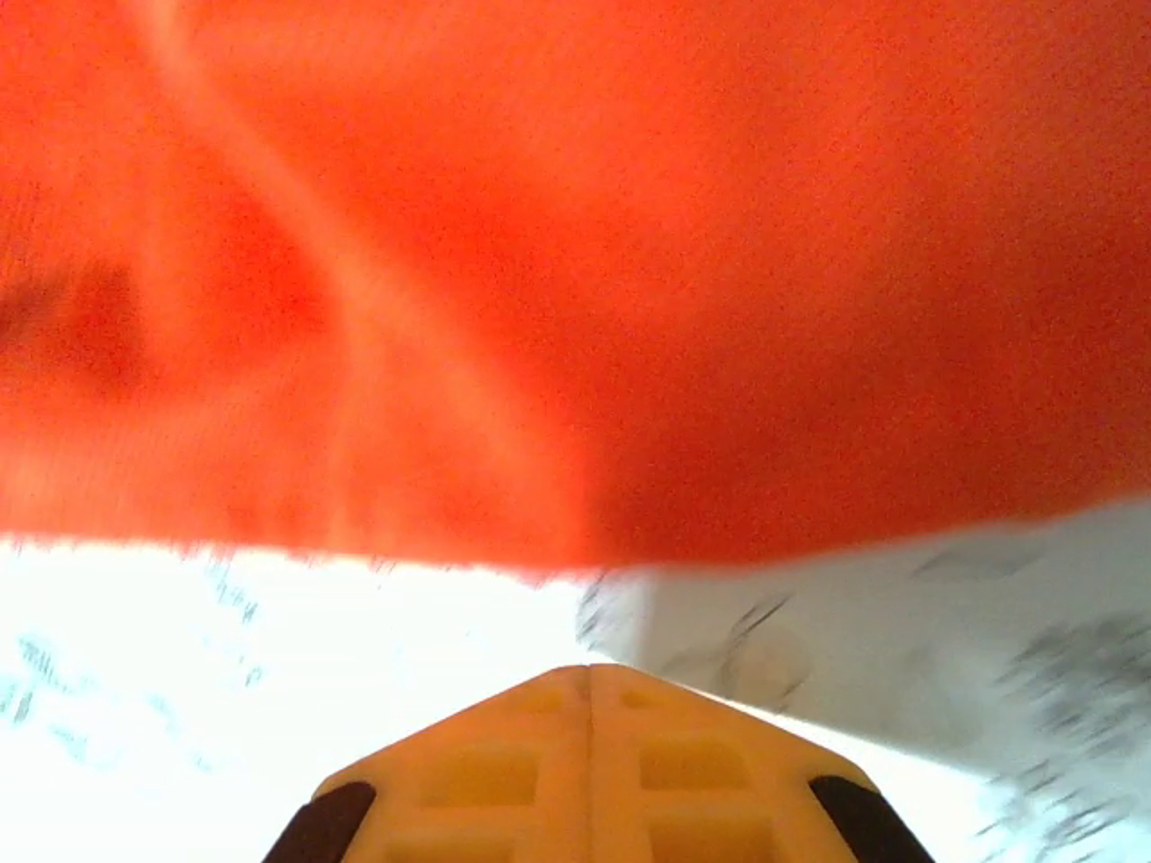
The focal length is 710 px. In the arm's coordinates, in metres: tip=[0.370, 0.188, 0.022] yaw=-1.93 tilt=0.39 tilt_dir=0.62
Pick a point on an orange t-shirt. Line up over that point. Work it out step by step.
Orange t-shirt: pixel (576, 270)
Going straight down, the gripper lands at: (609, 662)
Offset right in the picture ~ -0.004 m
Offset up in the picture ~ 0.055 m
Picture right, in the arm's axes = (cos(yaw), sin(yaw)) = (cos(-1.93), sin(-1.93)) = (-0.352, -0.936)
Picture up, in the arm's axes = (-sin(yaw), cos(yaw)) = (0.936, -0.352)
Move = offset right * picture right + offset up * picture up = -0.004 * (-0.352, -0.936) + 0.055 * (0.936, -0.352) = (0.053, -0.016) m
Goal = tip + move = (0.370, 0.188) + (0.053, -0.016) = (0.423, 0.172) m
Length of the move = sqrt(0.053**2 + (-0.016)**2) = 0.055 m
Lined up to begin with (within 0.02 m)? 0.055 >= 0.02, so no
